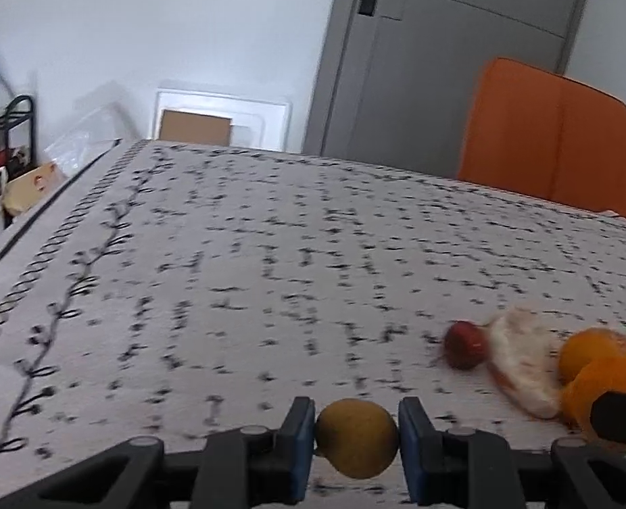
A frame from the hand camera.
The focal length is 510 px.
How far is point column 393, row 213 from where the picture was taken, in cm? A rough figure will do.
42 centimeters
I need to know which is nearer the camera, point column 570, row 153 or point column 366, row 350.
point column 366, row 350
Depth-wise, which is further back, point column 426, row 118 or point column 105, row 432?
point column 426, row 118
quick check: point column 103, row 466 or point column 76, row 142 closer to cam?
point column 103, row 466
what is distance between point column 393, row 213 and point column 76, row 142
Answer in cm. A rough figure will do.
137 centimeters
